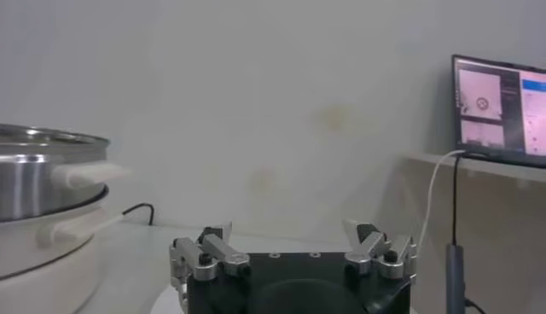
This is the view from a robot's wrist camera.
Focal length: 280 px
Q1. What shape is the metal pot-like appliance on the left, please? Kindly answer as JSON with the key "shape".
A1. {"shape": "round"}

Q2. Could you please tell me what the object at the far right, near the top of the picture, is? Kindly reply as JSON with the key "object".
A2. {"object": "screen"}

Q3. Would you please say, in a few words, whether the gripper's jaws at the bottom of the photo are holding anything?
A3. Empty, holding nothing

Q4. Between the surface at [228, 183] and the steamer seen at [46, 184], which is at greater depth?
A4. surface at [228, 183]

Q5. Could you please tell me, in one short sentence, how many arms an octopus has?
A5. An octopus has eight arms.

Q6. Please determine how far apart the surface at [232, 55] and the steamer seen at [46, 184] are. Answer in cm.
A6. 48.6

